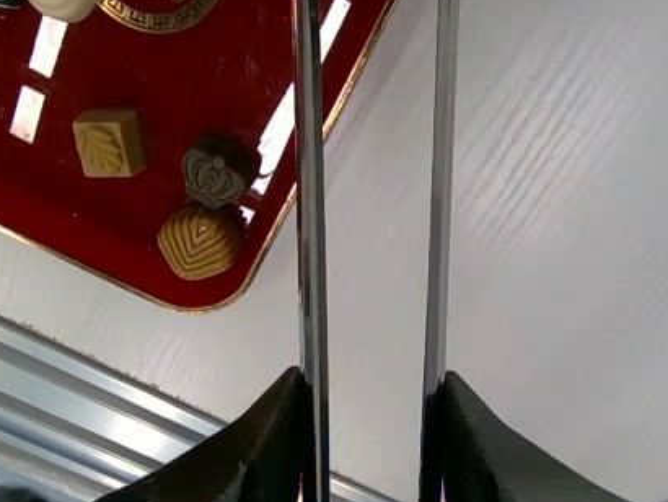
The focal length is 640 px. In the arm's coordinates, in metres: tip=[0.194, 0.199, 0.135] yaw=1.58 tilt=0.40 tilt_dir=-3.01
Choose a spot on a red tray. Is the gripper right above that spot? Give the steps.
Red tray: at (215, 75)
Going straight down, the gripper lands at: (392, 207)
Offset right in the picture ≈ -0.066 m
Offset up in the picture ≈ 0.051 m
Picture right, in the arm's axes = (cos(yaw), sin(yaw)) = (cos(1.58), sin(1.58)) = (-0.009, 1.000)
Picture up, in the arm's axes = (-sin(yaw), cos(yaw)) = (-1.000, -0.009)
Move = offset right × picture right + offset up × picture up = -0.066 × (-0.009, 1.000) + 0.051 × (-1.000, -0.009) = (-0.050, -0.066) m
Target = tip + move = (0.194, 0.199) + (-0.050, -0.066) = (0.144, 0.133) m
Distance to move = √((-0.050)² + (-0.066)²) = 0.083 m
Lined up (within 0.02 m)? 0.083 ≥ 0.02, so no
